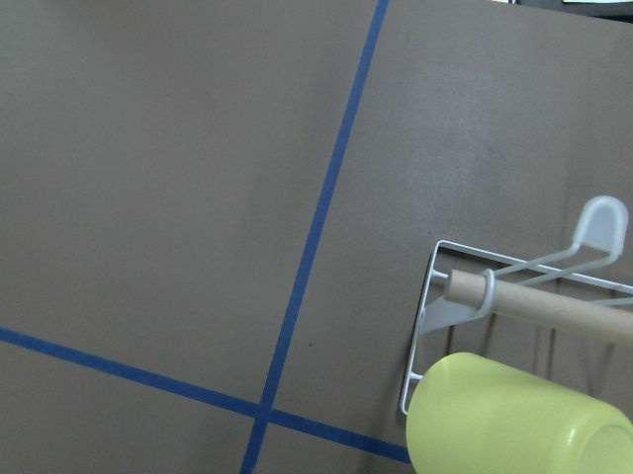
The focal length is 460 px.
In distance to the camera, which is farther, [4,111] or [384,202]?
[4,111]

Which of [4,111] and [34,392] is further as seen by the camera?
[4,111]

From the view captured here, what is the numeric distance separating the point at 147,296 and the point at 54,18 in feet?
1.000

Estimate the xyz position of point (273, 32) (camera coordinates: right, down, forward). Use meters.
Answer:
(-0.042, -0.192, 0.430)

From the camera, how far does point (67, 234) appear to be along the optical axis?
38.9cm

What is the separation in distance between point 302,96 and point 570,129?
0.755ft

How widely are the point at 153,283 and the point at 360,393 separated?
0.185m

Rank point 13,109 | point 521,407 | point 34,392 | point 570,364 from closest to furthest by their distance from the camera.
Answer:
point 521,407, point 570,364, point 34,392, point 13,109

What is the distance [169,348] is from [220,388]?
51 millimetres

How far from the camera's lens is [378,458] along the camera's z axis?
0.325m

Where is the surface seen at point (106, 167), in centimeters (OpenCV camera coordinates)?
(-18.7, -6.0, 40.4)

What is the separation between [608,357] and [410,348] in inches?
5.60

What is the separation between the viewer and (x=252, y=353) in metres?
0.351

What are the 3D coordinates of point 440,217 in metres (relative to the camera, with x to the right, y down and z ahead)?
(0.099, -0.014, 0.370)

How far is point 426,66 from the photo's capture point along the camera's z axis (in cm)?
40.9

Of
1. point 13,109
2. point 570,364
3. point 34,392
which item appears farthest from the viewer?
point 13,109

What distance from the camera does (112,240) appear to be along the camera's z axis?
38.5cm

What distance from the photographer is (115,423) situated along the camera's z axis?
1.130 feet

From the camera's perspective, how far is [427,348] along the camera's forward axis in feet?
1.122

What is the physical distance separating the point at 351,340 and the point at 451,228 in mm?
120

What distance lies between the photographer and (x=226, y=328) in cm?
35.8

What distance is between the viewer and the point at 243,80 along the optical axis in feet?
1.371

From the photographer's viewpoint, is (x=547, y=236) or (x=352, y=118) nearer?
(x=547, y=236)
